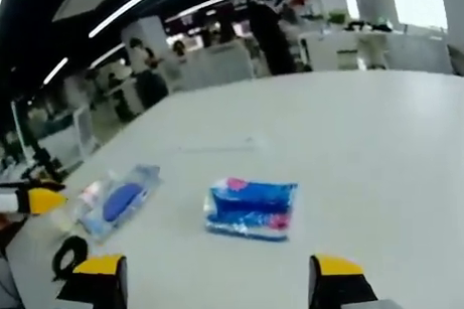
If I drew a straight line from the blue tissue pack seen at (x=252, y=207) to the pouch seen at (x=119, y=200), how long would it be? roughly 299 mm
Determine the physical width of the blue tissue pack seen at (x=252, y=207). roughly 132 mm
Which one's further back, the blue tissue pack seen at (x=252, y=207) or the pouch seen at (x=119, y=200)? the pouch
